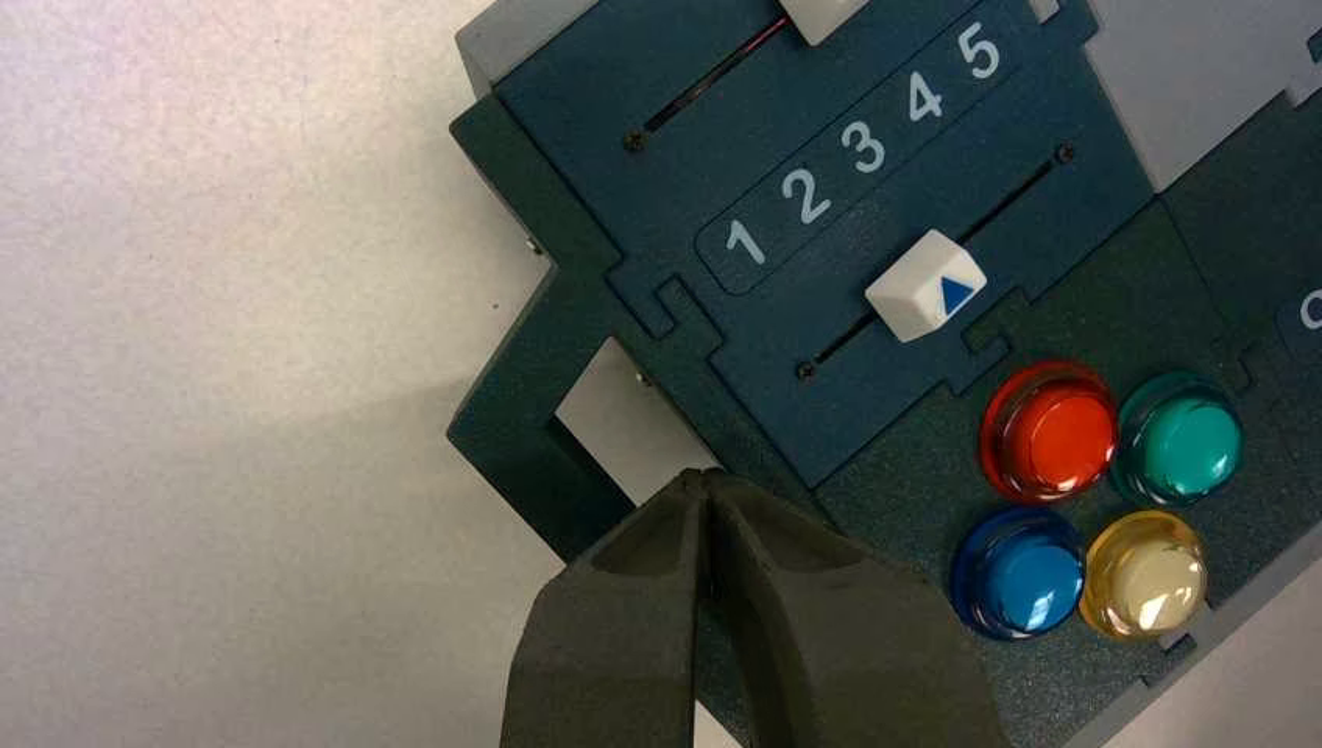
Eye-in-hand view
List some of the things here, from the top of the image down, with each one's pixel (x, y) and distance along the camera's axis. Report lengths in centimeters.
- red push button: [1048, 433]; 14.1 cm
- green push button: [1182, 438]; 14.8 cm
- blue push button: [1018, 574]; 14.7 cm
- yellow push button: [1146, 577]; 15.4 cm

